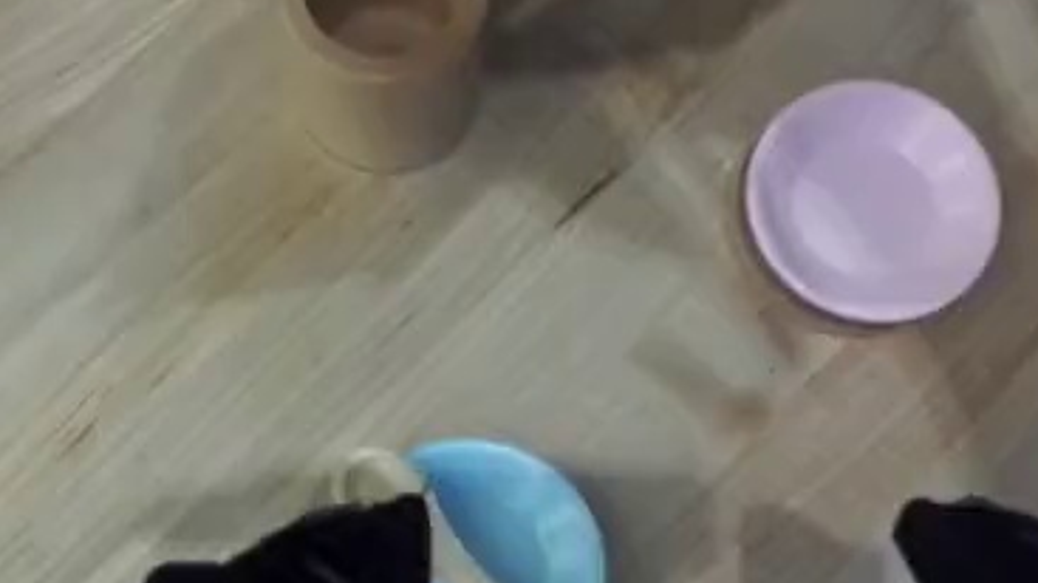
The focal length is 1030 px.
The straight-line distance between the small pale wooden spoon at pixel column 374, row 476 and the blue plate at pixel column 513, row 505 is 0.04 meters.
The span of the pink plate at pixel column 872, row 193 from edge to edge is 0.08 meters.
